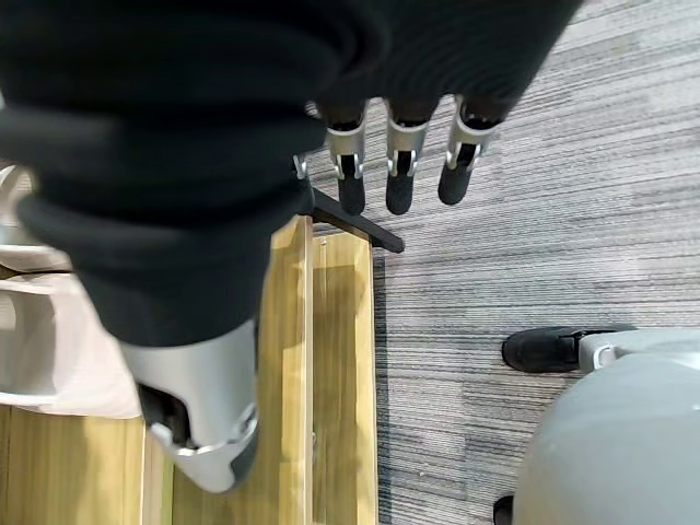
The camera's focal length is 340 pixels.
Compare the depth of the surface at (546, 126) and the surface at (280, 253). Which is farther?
surface at (546, 126)
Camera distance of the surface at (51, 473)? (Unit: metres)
0.302
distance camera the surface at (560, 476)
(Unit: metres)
0.127
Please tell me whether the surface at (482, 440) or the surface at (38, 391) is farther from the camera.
surface at (482, 440)
